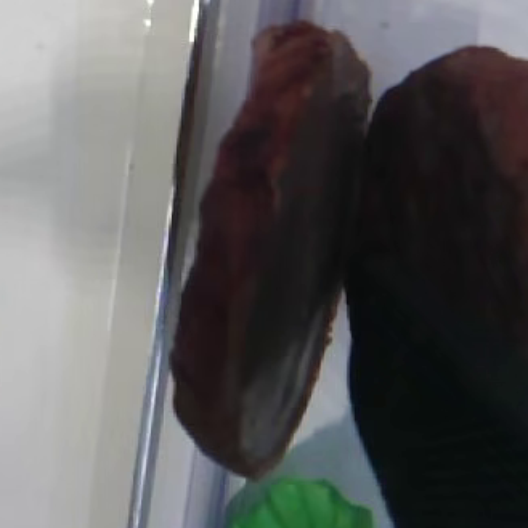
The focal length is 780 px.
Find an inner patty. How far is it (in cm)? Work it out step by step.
Position in the image: (275, 336)
Edges: (224, 468), (316, 26)
Size in pixels = sqrt((316 - 224)**2 + (468 - 26)**2) = 451 px
Real size ~ 7.7 cm
Distance from the camera = focal length * real size / size in pixels = 780 * 7.7 / 451 = 13.3 cm
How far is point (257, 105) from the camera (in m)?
0.128
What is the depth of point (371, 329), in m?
0.111
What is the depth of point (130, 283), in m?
0.209
